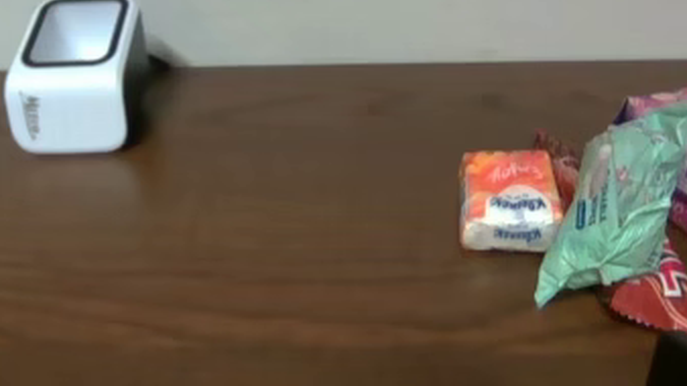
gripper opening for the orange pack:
2 in
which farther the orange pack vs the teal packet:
the orange pack
